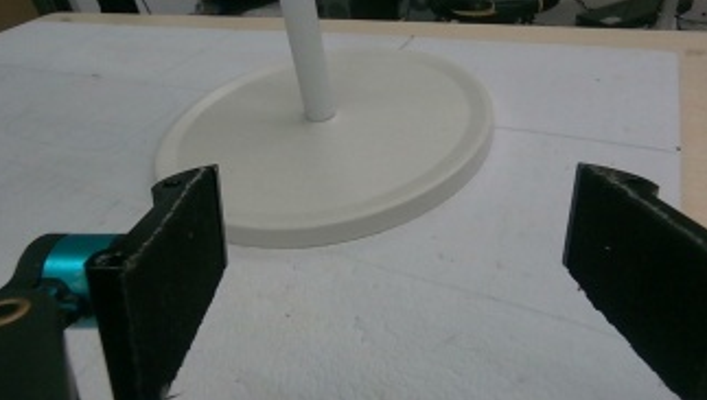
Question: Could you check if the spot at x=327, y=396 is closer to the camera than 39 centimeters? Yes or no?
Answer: Yes.

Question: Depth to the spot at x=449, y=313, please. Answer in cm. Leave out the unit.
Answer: 18.3

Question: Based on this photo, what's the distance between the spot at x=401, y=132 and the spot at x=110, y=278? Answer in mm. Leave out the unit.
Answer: 213

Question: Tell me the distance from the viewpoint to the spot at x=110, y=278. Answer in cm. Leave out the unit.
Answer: 6.7

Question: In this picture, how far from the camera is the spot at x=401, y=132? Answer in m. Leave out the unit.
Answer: 0.265

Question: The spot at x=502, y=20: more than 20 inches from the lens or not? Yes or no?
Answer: Yes.

